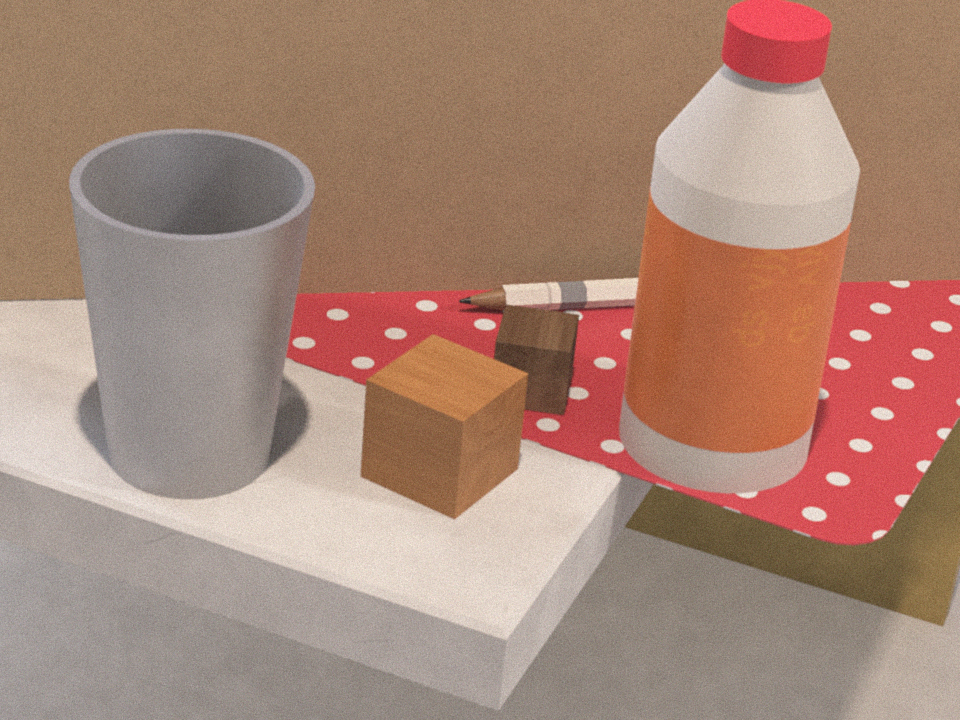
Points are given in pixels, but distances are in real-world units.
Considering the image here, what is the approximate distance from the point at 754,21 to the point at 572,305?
16.5cm

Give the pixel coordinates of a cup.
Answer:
(190, 300)

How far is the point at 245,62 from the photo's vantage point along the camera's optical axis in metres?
0.729

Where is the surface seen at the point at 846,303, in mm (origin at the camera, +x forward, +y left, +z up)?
(802, -130, 20)

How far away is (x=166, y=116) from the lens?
0.734 m

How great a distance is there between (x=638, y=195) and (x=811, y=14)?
0.472ft

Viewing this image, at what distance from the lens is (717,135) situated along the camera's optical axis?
646 mm

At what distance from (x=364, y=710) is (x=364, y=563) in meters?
1.032

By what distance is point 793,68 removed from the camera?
637mm

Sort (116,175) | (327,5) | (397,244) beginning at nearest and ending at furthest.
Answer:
(116,175)
(327,5)
(397,244)

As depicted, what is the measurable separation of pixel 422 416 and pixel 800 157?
13.3cm

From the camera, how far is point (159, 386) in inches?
25.36

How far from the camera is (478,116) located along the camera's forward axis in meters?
0.754

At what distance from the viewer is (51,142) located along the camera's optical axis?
0.731 meters

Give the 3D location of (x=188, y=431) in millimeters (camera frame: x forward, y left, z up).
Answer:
(654, 84, -21)

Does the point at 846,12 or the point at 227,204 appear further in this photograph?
the point at 846,12

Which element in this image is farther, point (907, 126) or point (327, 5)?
point (907, 126)

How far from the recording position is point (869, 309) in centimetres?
80.0

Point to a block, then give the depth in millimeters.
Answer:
(443,425), 658 millimeters
